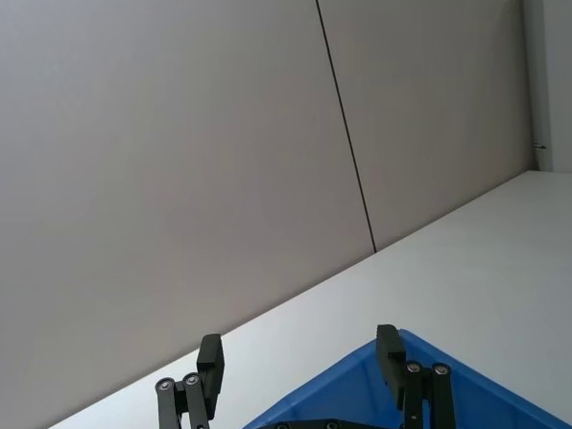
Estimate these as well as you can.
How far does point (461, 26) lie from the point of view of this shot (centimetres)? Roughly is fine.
Maybe 65 centimetres.
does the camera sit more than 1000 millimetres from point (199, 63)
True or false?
False.
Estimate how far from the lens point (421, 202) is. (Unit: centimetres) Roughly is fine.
The depth is 69 centimetres.
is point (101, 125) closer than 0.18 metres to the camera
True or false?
False.
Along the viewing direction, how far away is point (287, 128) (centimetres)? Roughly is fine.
54 centimetres from the camera.
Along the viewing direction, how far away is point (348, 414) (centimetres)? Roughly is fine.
Depth: 32 centimetres.
